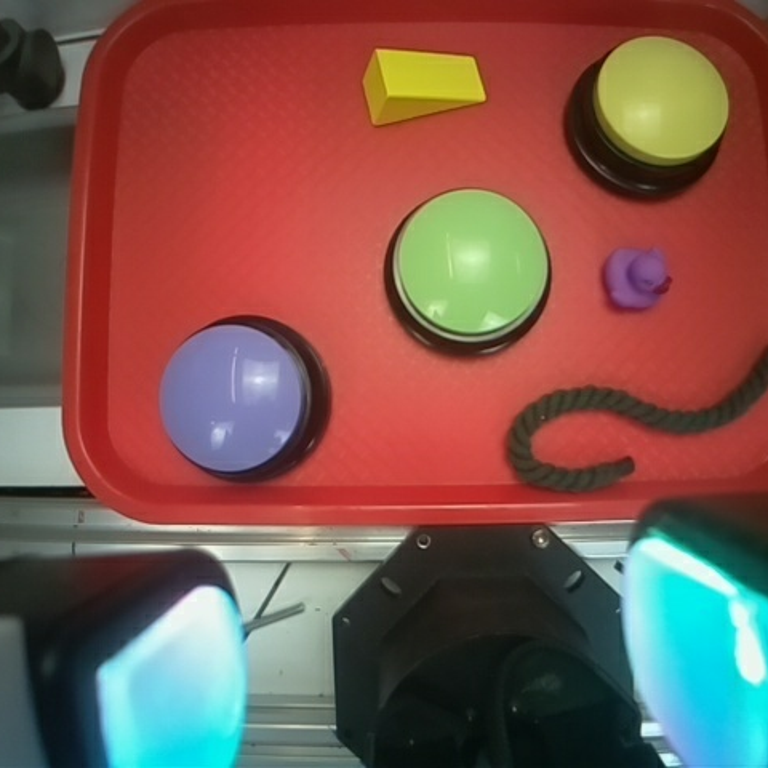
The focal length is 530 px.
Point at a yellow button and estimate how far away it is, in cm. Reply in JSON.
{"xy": [660, 101], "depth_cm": 26.3}
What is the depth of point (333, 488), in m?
0.274
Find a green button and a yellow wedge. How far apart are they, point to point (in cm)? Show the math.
Green button: pixel (468, 264), depth ≈ 25.2 cm
Yellow wedge: pixel (420, 85), depth ≈ 27.8 cm
Difference in the image plane ≈ 10.7 cm
Depth difference = 27.8 - 25.2 = 2.6 cm
Total distance = sqrt(difference in the image plane^2 + depth difference^2) = sqrt(10.7^2 + 2.6^2) = 11.0 cm
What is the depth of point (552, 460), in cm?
28.0
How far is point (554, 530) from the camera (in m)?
0.275
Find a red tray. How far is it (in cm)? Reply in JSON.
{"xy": [114, 240], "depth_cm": 28.2}
